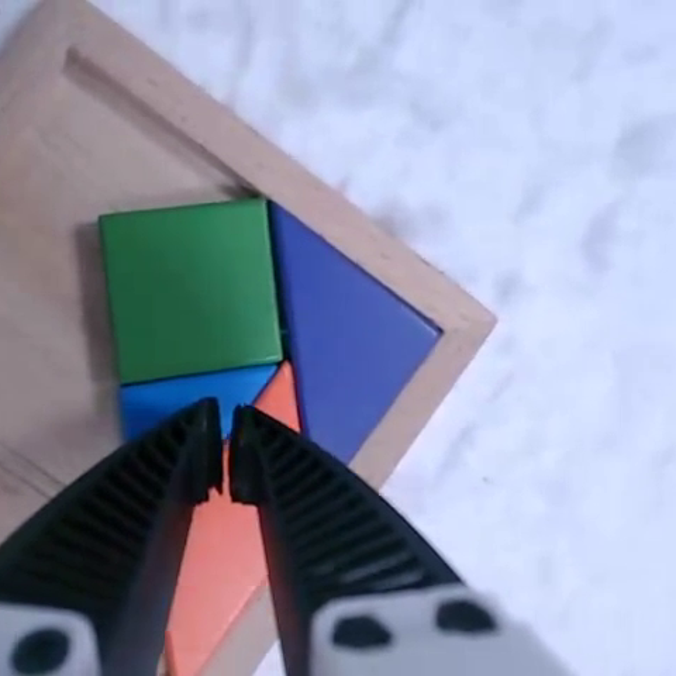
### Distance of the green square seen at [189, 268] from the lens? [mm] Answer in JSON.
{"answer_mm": 133}

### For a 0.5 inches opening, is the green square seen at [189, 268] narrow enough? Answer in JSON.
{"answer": false}

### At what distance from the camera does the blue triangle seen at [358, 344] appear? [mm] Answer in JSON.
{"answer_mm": 138}

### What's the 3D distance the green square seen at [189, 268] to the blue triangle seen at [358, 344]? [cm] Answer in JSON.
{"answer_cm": 4.0}

